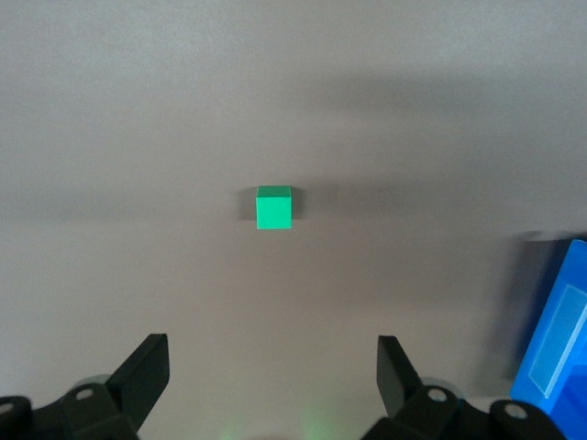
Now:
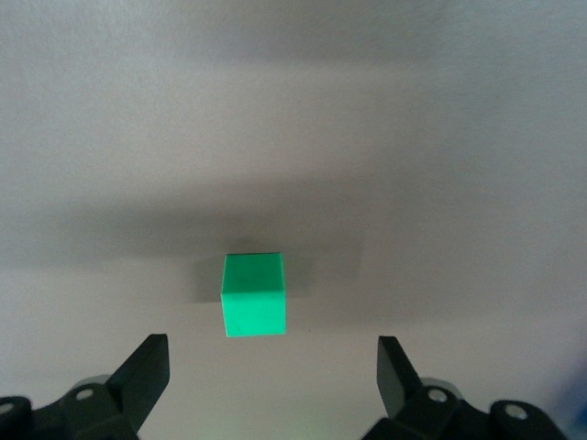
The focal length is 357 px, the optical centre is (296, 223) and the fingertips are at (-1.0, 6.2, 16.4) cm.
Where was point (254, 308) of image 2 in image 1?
[274, 206]
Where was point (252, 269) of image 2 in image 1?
[275, 188]
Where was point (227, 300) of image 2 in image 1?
[260, 200]
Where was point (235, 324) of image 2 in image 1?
[262, 220]
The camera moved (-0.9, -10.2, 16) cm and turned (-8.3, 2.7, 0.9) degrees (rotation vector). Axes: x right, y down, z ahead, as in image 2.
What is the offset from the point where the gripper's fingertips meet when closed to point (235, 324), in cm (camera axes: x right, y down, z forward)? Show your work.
Match in image 1: (262, 220)
Lens distortion: small
Corrected for the turn = (262, 220) rotated by (8.3, -2.7, -0.9) degrees = (244, 168)
Parallax in y = 168 - 324 = -156 px
Pixels from centre = 168 - 223 = -55 px
Depth = (focal length * move down - pixels from centre * move ahead) / parallax = (357 * (-10.2) - (-55) * 16) / (-156) = (-3641.4 - (-880)) / (-156) = -2761.4 / (-156) = 17.7 cm
Right of the camera = (x - centre x) * depth / focal length = (235 - 296) * 17.7 / 357 = -3.0 cm
Down from the camera = (y - centre y) * depth / focal length = (324 - 223) * 17.7 / 357 = 5.0 cm
From the fingertips = (right, down, depth) - fingertips = (-3.0, 5.0, 17.7) - (-1.0, 6.2, 16.4) = (-2.0, -1.2, 1.3) cm
Between the fingers? maybe
